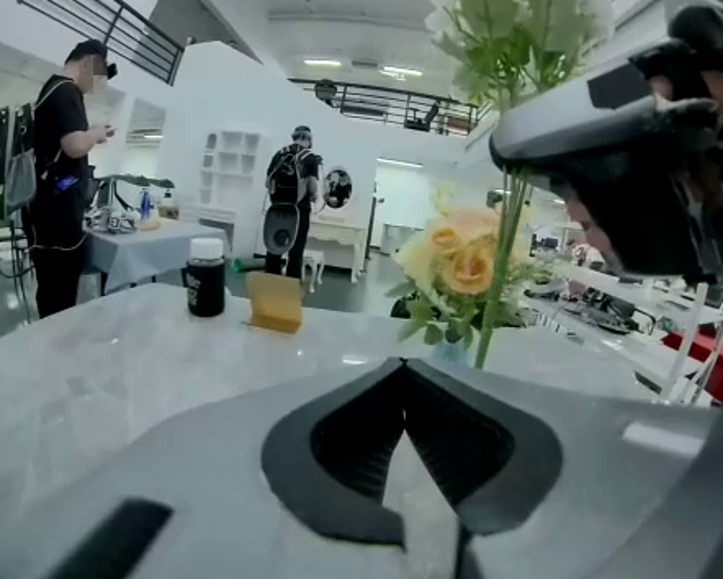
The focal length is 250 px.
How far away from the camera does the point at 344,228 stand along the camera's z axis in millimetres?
3199

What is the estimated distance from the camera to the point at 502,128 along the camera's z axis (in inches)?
3.46

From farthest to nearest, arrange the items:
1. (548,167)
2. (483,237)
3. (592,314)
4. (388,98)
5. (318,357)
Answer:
(388,98)
(592,314)
(318,357)
(483,237)
(548,167)

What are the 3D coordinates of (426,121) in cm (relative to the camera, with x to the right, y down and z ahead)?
(128.1, -349.0, 427.2)

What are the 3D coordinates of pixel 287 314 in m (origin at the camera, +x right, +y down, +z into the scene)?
(-0.161, 0.057, 0.546)

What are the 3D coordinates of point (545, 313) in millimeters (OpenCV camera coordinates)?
(1678, 292, 1945)

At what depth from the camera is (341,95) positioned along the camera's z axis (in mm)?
4313

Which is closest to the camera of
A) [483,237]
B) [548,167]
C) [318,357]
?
[548,167]

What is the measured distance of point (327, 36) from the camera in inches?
163.78

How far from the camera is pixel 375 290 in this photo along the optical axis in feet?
10.474

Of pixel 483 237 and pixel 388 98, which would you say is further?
pixel 388 98

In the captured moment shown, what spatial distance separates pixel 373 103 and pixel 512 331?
5.389 m

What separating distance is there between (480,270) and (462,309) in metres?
0.055

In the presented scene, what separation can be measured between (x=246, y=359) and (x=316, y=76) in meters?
7.076

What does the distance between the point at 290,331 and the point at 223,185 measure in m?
3.703

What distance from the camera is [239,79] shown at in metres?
2.868

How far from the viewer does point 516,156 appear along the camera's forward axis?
8.8 cm

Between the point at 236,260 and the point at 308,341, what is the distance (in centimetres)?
324.3

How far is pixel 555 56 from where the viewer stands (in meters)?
0.076

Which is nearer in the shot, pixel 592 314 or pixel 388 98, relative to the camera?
pixel 592 314

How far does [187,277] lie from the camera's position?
1.604 feet
